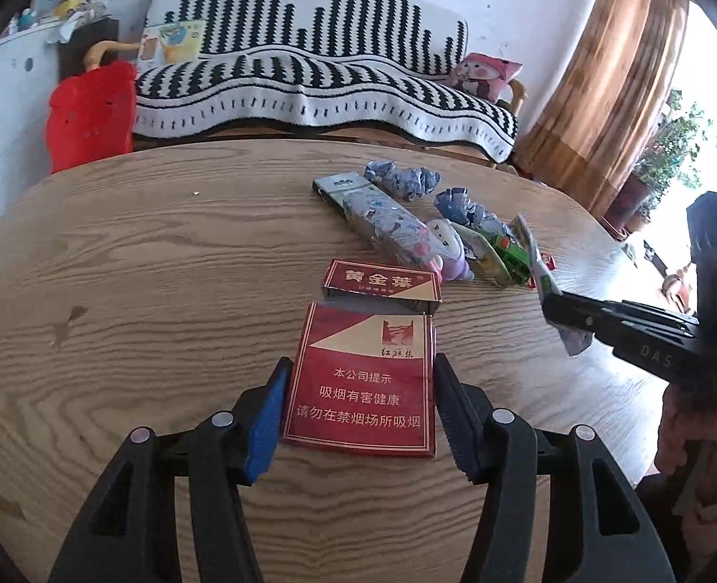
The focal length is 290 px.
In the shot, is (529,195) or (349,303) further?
(529,195)

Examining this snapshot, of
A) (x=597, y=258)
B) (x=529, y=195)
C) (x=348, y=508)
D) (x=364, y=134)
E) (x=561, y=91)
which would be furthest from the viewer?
(x=561, y=91)

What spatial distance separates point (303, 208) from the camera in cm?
27.6

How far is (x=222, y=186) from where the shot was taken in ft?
0.90

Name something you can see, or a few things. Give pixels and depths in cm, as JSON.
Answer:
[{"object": "red cigarette pack", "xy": [361, 384], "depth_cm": 10.6}, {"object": "flattened printed carton", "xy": [344, 183], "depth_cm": 29.4}]

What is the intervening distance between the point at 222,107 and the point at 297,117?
23.1 cm

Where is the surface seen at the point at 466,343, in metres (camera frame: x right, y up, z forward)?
(0.083, -0.040, 0.213)

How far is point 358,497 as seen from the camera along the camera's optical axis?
0.427ft

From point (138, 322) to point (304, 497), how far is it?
0.16 metres

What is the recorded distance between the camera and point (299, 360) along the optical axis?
4.38 inches

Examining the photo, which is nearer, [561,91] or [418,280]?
[418,280]

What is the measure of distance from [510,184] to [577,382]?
1.270ft

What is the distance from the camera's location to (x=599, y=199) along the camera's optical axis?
1477 millimetres

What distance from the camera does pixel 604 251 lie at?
420 millimetres

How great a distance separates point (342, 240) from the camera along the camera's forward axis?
0.842ft

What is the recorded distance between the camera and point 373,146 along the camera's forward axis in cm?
41.2

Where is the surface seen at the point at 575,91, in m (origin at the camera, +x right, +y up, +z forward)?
(1.591, 1.462, 1.326)

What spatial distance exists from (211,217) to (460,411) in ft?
0.83
